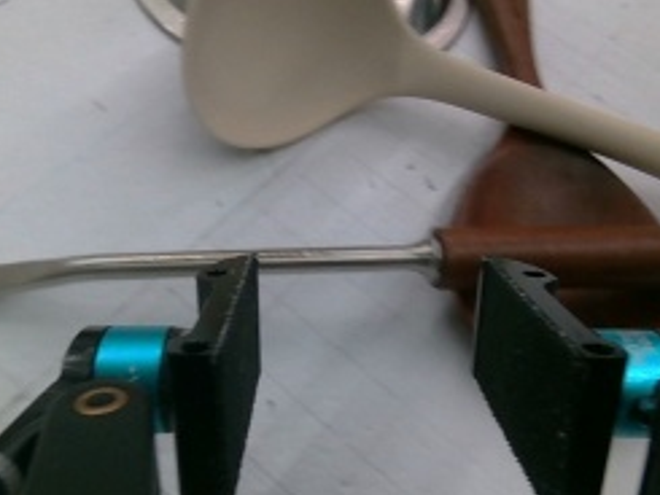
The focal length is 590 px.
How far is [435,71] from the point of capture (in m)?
0.203

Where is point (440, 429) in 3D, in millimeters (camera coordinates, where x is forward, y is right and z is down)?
(161, 31, 50)

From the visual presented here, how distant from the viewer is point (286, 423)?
0.155 metres

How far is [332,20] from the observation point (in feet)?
0.622

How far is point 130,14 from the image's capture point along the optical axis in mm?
226

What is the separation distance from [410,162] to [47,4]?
150 millimetres

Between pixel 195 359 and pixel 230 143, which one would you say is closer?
pixel 195 359

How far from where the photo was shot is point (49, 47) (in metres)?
0.211

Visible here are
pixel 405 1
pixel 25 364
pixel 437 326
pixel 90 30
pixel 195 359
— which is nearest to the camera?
pixel 195 359

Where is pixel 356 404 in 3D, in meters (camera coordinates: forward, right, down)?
(0.160, 0.007, 0.044)

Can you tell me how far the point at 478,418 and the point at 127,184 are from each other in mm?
128

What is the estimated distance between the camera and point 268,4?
175mm

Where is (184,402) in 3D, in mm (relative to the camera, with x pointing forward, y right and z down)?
(75, -19, 20)

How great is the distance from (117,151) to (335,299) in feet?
0.285

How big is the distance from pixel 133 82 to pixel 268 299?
0.320 feet

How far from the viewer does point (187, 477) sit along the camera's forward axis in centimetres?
7.7

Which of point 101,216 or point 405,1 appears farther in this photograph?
point 405,1

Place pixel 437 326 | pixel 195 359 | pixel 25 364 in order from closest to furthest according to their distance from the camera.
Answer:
1. pixel 195 359
2. pixel 25 364
3. pixel 437 326

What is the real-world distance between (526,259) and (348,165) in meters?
0.072

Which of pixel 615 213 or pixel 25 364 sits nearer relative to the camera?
pixel 25 364

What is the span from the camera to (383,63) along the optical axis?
20.3cm

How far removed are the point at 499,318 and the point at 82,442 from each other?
0.218ft

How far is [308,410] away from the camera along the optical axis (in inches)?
6.19
